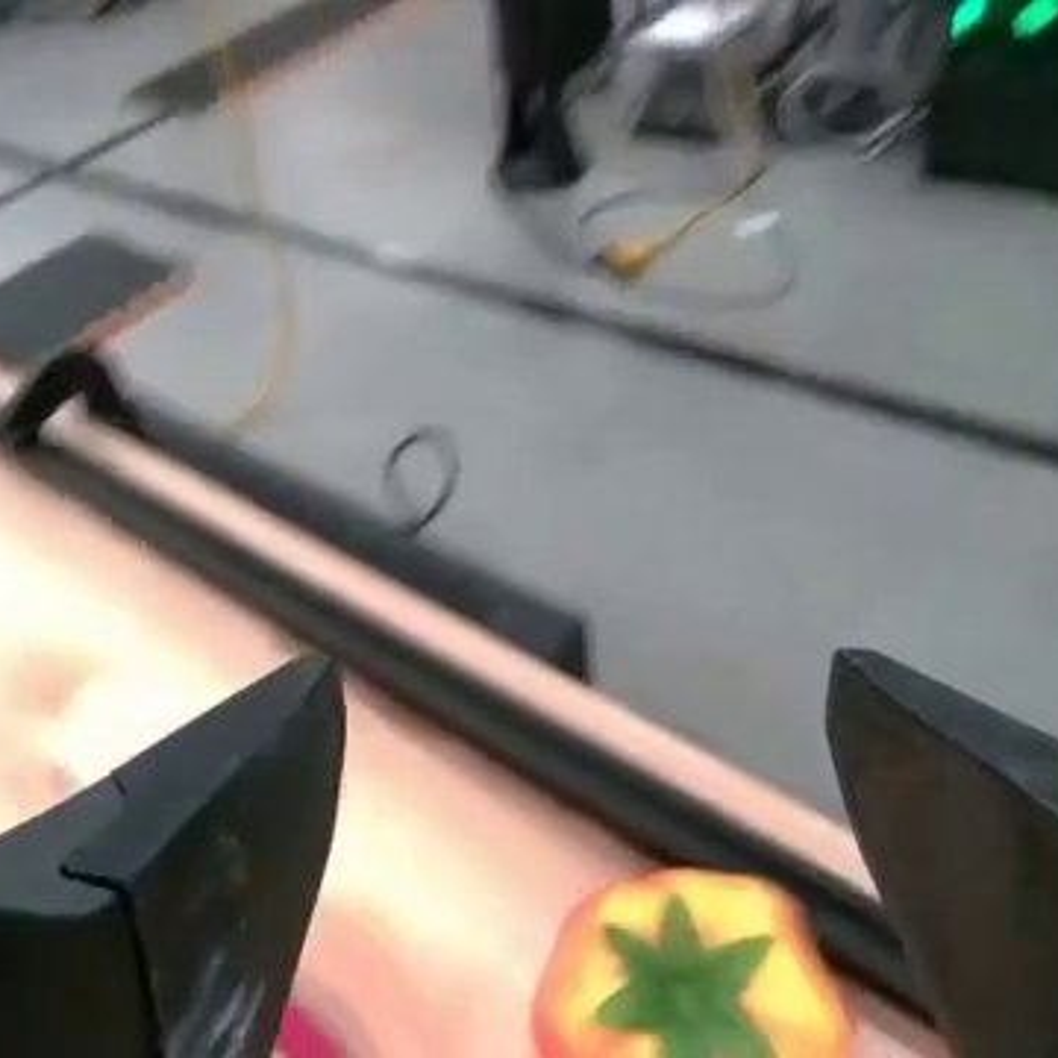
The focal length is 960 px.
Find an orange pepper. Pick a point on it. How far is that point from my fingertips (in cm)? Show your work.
Where the fingertips would meet: at (590, 697), depth ≈ 10.9 cm
Orange pepper: at (686, 974), depth ≈ 23.4 cm
Forward = object depth − fingertip depth = 23.4 − 10.9 = 12.5 cm
Right of the fingertips ≈ 3.6 cm
Down from the fingertips ≈ 9.0 cm
Total distance = √(forward² + right² + down²) = √(12.5² + 3.6² + 9.0²) = 15.8 cm
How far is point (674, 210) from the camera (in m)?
2.326
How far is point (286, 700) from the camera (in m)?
0.090
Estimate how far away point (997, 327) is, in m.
1.880
